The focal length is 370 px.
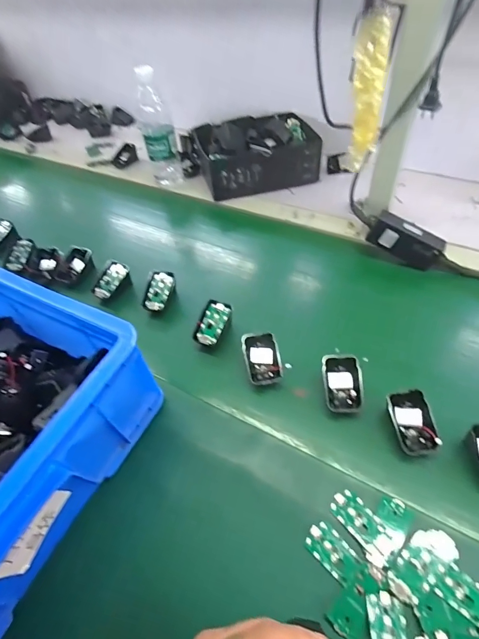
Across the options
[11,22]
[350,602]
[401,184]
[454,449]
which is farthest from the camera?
[11,22]

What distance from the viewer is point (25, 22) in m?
1.174

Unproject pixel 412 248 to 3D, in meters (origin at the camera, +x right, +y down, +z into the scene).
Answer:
(0.277, -0.113, 0.598)

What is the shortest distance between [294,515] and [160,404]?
0.665ft

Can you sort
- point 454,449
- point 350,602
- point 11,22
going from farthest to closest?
point 11,22 → point 454,449 → point 350,602

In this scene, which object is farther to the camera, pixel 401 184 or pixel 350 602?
pixel 401 184

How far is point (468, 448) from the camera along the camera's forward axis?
425mm

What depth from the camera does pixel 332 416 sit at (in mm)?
481

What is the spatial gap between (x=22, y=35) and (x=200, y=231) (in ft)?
3.209

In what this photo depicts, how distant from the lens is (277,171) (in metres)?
0.766

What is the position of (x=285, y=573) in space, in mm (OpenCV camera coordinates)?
(46, 253, 372)

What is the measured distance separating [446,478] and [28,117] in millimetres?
1435

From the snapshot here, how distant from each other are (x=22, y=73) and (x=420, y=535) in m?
1.609

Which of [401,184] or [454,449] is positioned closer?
[454,449]

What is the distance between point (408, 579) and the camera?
0.345 m

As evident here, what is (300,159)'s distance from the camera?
0.763 metres

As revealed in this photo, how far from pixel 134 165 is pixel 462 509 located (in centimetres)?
93.0

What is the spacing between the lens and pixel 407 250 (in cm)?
60.3

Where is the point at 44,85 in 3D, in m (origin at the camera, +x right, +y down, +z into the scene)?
(-0.666, -0.800, 1.273)

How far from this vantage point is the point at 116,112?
1101mm

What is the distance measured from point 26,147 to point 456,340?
1237mm

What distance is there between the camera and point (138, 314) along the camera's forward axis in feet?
1.998

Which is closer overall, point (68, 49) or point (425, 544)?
point (425, 544)
